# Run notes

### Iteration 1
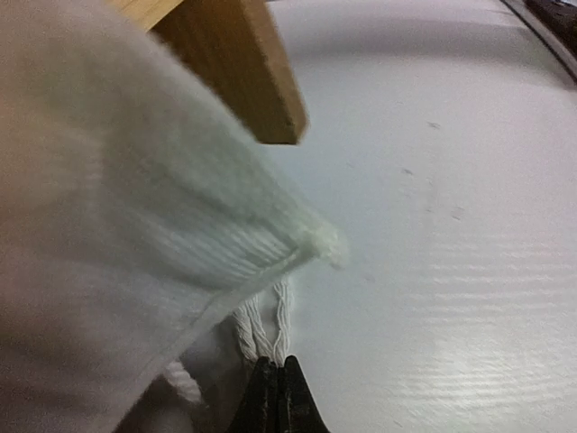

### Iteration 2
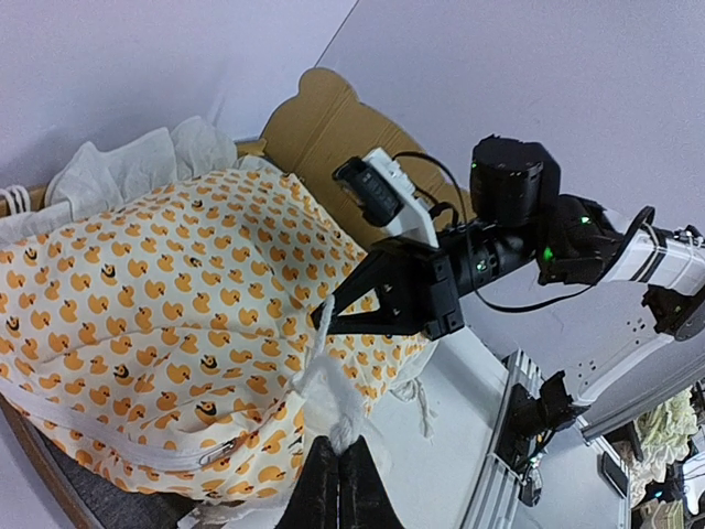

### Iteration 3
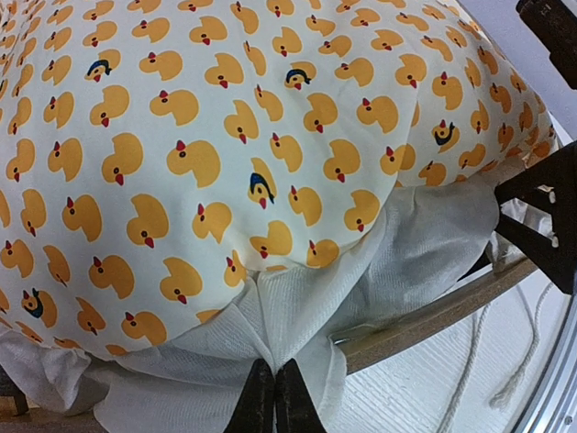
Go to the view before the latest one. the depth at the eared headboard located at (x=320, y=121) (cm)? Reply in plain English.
The camera is 51.7cm from the eared headboard located at (x=320, y=121).

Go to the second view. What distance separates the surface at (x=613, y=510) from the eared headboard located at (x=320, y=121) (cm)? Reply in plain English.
Estimated: 104.3cm.

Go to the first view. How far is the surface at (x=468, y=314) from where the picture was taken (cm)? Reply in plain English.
Approximately 9.2cm.

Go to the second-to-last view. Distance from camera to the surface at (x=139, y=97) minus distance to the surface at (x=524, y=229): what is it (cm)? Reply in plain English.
Roughly 15.1cm.

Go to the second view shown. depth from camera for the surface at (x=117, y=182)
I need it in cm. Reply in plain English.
Depth: 36.2cm.

